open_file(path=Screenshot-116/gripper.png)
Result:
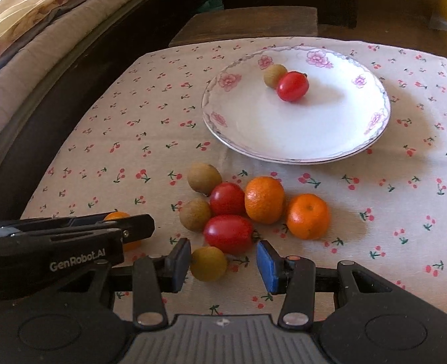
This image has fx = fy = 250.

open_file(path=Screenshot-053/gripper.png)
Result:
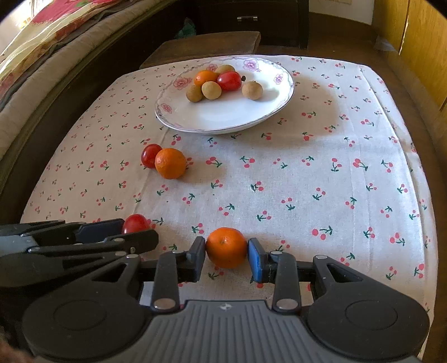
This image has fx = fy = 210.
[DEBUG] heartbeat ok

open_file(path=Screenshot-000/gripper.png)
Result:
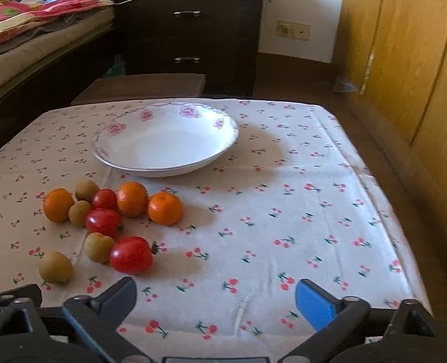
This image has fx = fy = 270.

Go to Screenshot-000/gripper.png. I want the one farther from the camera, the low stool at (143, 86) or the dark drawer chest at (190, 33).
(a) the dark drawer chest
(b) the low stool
(a)
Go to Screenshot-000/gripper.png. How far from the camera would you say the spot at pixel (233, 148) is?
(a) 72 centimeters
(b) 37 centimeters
(b)
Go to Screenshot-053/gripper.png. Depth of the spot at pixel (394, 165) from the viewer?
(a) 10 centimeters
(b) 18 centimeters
(b)
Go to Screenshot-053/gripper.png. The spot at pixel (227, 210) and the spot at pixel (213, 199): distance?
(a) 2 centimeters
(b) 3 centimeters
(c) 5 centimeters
(a)
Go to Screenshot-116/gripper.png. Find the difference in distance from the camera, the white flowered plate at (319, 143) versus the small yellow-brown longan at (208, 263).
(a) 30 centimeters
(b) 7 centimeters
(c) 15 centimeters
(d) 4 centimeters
(b)
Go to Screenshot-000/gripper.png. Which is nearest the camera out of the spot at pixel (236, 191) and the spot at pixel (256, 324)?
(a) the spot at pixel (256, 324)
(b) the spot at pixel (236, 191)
(a)
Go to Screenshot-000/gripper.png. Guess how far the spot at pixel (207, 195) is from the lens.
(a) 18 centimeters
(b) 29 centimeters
(b)
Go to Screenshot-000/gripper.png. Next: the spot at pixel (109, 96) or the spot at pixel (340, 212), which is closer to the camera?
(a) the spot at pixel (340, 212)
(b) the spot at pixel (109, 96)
(a)
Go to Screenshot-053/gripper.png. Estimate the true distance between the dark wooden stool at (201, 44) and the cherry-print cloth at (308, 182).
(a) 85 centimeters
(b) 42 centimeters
(b)
